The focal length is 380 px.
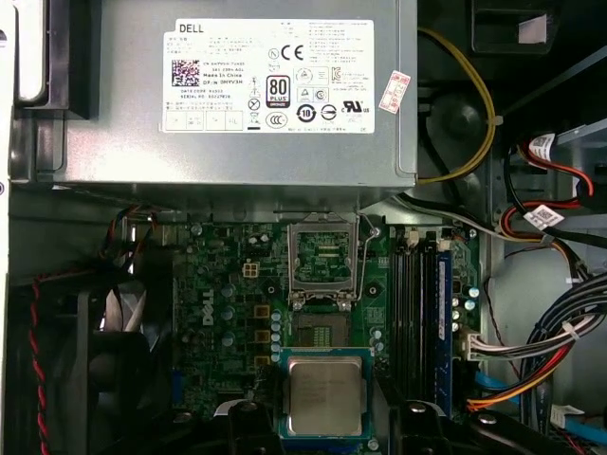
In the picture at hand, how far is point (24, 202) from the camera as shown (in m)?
0.147

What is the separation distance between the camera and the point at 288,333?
27.6 centimetres

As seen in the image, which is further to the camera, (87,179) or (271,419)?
(87,179)

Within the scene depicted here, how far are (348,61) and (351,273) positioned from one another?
16.5 centimetres

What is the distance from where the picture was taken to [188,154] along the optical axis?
0.137 metres

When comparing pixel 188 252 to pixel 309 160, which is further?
pixel 188 252

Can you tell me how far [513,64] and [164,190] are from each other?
250 millimetres

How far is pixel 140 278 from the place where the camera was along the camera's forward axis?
0.196m

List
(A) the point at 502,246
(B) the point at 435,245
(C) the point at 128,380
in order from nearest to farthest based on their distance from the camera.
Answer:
(C) the point at 128,380
(B) the point at 435,245
(A) the point at 502,246

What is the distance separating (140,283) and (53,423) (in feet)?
0.256

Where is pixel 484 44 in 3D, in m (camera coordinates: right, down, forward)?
(0.069, -0.072, 0.141)

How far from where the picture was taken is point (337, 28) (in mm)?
138

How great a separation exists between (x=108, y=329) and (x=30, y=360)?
0.166 ft

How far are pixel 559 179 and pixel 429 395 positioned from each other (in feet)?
0.636

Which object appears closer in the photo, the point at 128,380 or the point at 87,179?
the point at 87,179

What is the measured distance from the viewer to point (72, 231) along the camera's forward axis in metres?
0.179

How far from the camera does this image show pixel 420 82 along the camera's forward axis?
287 millimetres

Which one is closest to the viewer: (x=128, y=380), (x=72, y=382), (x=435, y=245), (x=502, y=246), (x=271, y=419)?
(x=271, y=419)

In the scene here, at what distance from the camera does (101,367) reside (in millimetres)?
160

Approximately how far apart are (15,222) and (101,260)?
0.197 ft

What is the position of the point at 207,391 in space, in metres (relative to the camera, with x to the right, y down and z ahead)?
(-0.071, 0.117, 0.275)

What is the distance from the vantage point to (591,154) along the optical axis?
0.267 metres

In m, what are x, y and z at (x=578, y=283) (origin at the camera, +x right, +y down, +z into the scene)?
(0.175, 0.033, 0.237)
